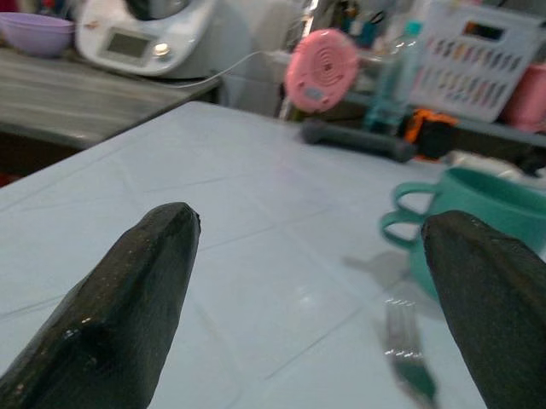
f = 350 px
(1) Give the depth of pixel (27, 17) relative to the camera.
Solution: 838 millimetres
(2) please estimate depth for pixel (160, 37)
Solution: 783 millimetres
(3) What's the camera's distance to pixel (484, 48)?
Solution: 629 millimetres
